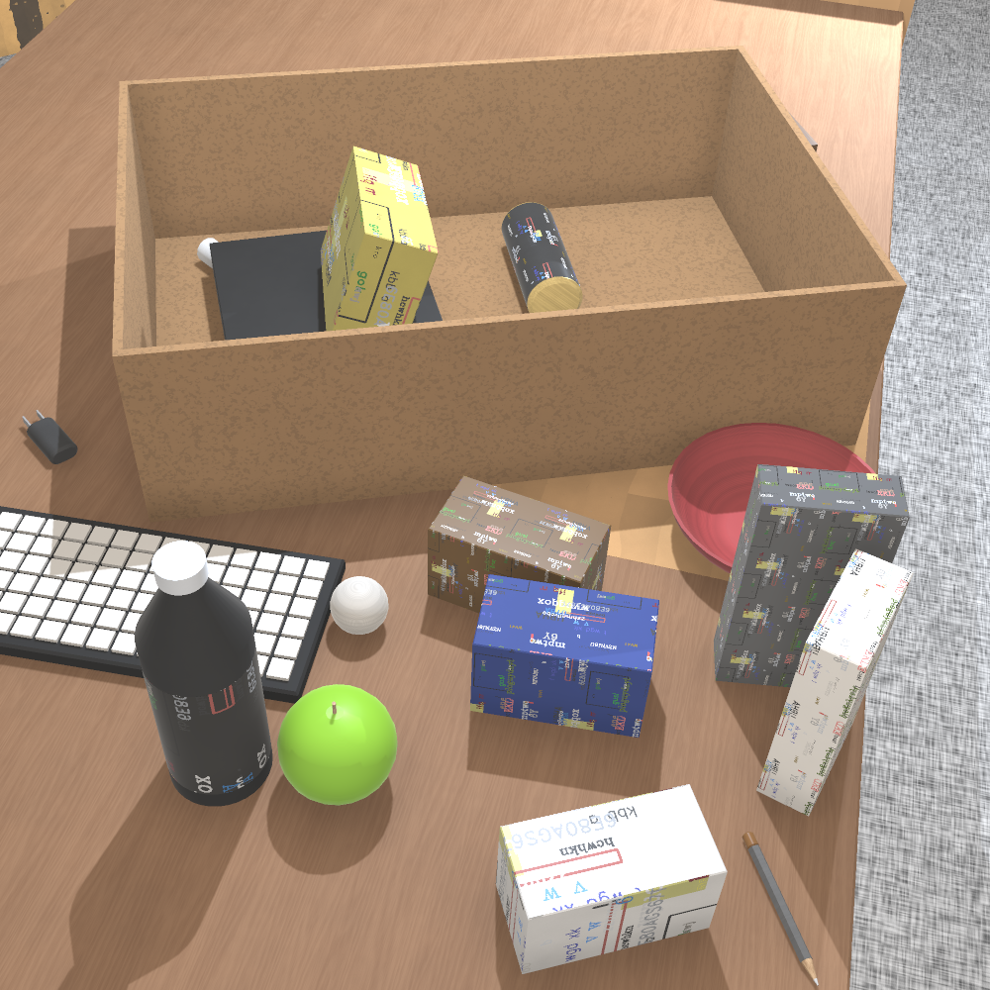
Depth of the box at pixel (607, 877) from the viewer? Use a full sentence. The range from the camera to the box at pixel (607, 877) is 74.6 centimeters.
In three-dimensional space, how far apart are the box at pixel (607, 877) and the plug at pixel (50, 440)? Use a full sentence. The straight-line distance between the box at pixel (607, 877) and the plug at pixel (50, 440) is 60.1 centimeters.
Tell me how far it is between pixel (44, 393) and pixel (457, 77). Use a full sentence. The estimated distance from pixel (457, 77) to pixel (44, 393) is 48.6 centimeters.
